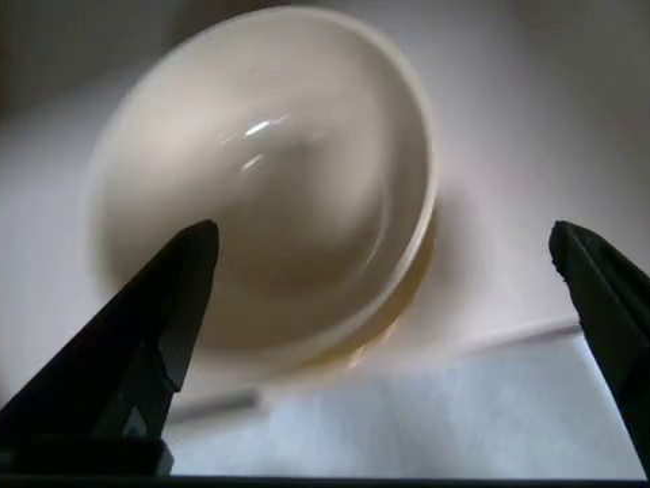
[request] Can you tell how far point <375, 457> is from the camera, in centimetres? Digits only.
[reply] 56.4
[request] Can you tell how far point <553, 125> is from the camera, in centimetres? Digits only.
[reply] 20.3
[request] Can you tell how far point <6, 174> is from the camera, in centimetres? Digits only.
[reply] 32.6
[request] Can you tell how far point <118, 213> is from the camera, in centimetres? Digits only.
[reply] 18.7
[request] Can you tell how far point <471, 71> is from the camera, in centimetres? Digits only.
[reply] 22.7
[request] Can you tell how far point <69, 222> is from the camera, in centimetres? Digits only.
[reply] 30.1
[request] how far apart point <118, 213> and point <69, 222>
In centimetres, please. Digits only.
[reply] 14.2
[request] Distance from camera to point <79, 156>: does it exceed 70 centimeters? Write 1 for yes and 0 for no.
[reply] 0
